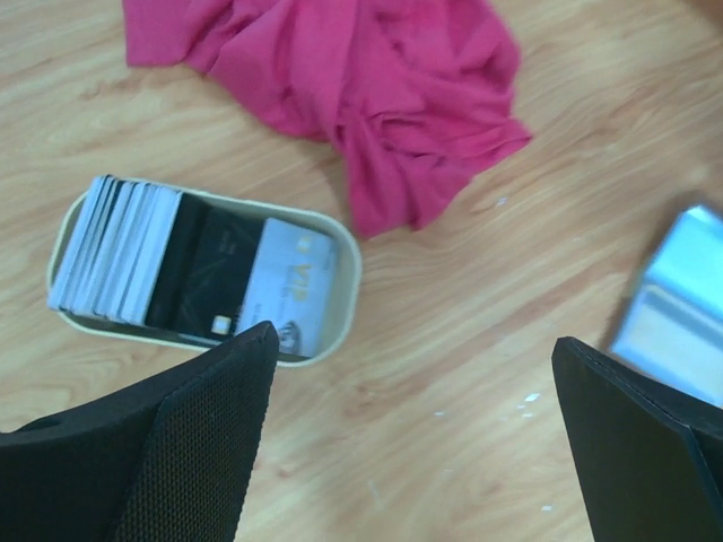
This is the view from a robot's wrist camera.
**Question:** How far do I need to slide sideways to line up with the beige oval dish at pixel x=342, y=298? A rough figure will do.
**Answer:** 2 inches left

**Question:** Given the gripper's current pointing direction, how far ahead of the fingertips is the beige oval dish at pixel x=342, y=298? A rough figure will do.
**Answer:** 5 inches

